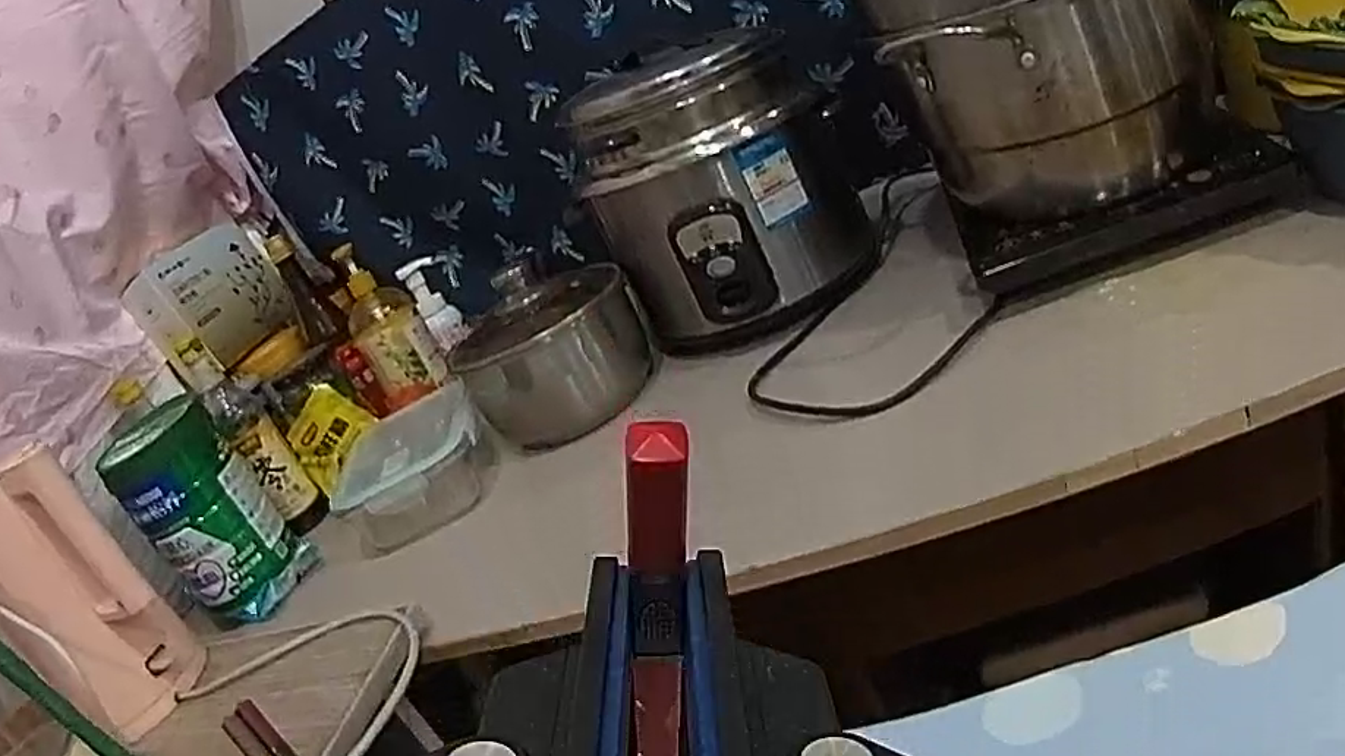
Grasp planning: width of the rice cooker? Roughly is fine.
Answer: 23 centimeters.
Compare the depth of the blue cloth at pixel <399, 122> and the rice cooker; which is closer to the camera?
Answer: The rice cooker.
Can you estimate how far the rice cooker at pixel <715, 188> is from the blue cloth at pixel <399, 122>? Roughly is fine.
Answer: 54 centimeters.
